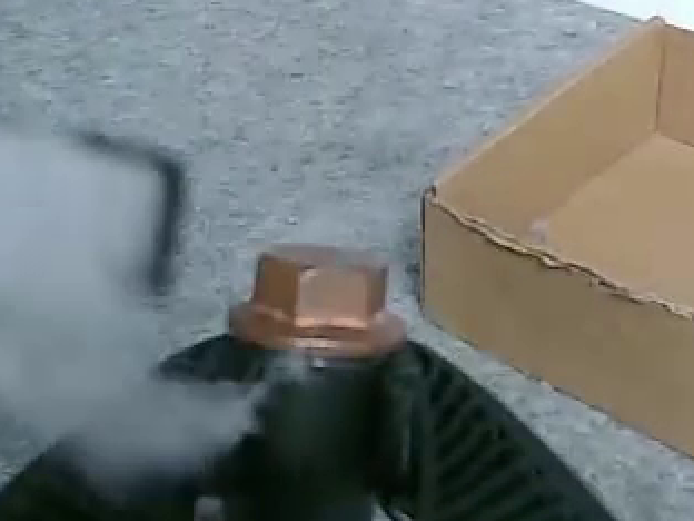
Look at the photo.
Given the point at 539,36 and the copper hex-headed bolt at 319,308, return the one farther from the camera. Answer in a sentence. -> Of the point at 539,36 and the copper hex-headed bolt at 319,308, the one with the larger depth is the point at 539,36.
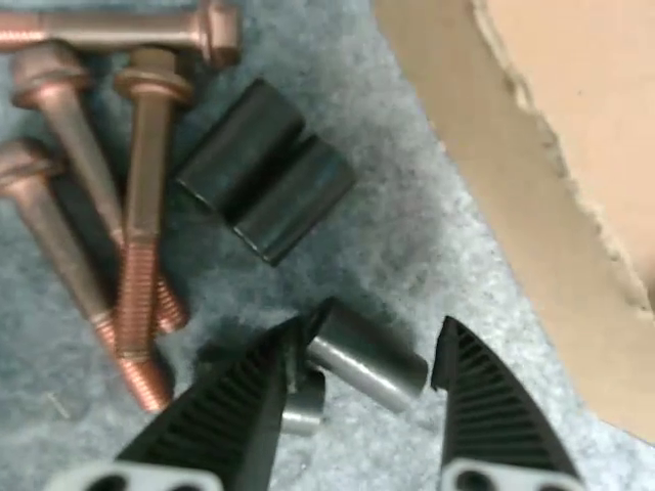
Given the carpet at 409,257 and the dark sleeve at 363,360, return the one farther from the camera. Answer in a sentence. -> Of the carpet at 409,257 and the dark sleeve at 363,360, the one with the larger depth is the carpet.
